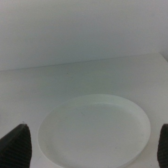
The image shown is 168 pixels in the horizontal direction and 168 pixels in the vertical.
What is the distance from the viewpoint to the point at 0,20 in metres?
0.585

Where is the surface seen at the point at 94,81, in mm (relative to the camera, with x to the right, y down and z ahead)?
(27, -5, 528)

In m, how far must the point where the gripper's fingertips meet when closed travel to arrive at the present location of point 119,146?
0.223

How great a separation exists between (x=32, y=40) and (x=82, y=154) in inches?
15.87

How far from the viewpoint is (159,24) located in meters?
0.590

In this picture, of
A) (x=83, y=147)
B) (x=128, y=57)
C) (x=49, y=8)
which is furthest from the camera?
(x=128, y=57)

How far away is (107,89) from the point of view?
0.487 meters

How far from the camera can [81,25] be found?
1.940 ft

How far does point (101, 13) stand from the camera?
0.575m

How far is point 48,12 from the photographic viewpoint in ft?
1.883

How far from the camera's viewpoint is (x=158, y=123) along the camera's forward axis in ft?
1.196

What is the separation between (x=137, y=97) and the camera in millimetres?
443

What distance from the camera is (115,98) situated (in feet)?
1.364

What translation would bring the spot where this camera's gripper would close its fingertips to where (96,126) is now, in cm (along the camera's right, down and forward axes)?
(1.5, 4.3, 25.4)

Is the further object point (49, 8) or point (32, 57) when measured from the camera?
point (32, 57)

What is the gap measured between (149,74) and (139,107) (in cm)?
17.7

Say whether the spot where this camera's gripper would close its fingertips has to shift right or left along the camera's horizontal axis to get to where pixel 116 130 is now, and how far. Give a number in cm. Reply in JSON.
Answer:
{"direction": "right", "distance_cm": 4.8}

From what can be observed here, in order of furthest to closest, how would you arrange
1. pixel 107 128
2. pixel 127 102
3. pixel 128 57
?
pixel 128 57 → pixel 127 102 → pixel 107 128

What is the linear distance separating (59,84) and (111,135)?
0.229m

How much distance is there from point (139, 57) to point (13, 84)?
0.365m

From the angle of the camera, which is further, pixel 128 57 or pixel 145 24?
pixel 128 57

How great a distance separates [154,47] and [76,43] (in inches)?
9.06

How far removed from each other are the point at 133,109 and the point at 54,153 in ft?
0.519

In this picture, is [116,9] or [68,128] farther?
[116,9]

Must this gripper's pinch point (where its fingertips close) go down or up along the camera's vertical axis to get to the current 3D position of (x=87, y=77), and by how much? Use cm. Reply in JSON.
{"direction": "up", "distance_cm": 4.9}

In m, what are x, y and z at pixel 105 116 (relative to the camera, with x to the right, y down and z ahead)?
(0.040, 0.061, 0.392)

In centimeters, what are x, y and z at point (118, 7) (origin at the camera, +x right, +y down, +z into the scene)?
(9.2, -20.4, 56.6)
